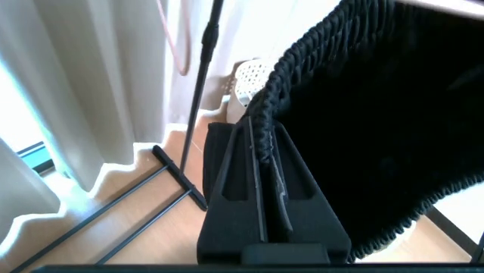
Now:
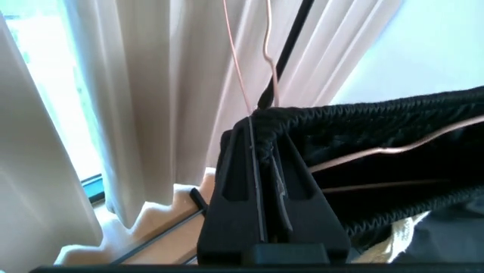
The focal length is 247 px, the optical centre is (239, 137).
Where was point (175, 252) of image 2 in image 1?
[141, 208]
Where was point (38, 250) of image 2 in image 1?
out of view
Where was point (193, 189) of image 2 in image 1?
[155, 146]
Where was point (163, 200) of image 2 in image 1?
[124, 160]
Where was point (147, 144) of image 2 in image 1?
[89, 100]
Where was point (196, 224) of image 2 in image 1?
[162, 182]
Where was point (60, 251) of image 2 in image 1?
[12, 222]
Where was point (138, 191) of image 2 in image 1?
[93, 155]
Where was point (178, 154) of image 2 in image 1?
[130, 110]
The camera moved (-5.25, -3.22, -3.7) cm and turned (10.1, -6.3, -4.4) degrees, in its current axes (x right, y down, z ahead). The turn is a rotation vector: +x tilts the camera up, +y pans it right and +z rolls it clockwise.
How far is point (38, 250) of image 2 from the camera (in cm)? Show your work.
In image 1: out of view, so can't triangulate
Estimated depth ≈ 83.8 cm
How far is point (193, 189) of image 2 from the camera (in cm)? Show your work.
In image 1: (155, 146)
Lens distortion: small
With the camera's turn undone = (155, 146) rotated by (-10.1, 6.3, 4.4) degrees = (181, 184)
Shift in x = 181 - 193 = -12 px
Pixels from centre = 181 - 239 = -58 px
Depth = (focal length * move right - pixels from centre * move ahead) / shift = (247 * (-5.25) - (-58) * (-3.7)) / (-12) = (-1296.75 - 214.6) / (-12) = -1511.35 / (-12) = 125.9 cm
